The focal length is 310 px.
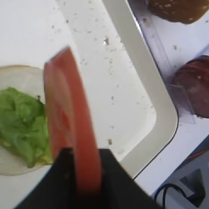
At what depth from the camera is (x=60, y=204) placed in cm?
7.8

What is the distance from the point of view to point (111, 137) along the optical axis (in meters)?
0.33

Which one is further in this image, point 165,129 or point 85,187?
point 165,129

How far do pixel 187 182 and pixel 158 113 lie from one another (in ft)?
0.95

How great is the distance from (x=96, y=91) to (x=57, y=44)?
62 mm

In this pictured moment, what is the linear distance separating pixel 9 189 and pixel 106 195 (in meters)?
0.21

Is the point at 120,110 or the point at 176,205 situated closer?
the point at 120,110

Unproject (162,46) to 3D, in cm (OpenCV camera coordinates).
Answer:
(5.7, -5.8, 31.2)

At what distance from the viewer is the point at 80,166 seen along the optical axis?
95mm

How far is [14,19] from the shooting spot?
0.827ft

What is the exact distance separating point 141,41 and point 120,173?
0.23m

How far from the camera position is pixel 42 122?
0.25 metres

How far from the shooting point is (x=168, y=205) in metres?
0.58

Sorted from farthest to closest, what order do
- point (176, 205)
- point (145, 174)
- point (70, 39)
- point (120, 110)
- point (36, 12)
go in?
1. point (176, 205)
2. point (145, 174)
3. point (120, 110)
4. point (70, 39)
5. point (36, 12)

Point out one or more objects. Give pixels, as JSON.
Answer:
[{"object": "tomato slice", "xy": [65, 104]}]

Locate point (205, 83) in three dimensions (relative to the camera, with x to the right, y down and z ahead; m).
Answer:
(0.098, -0.020, 0.310)

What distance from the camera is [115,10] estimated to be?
29.7cm

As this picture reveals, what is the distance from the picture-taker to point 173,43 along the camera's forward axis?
1.164 feet
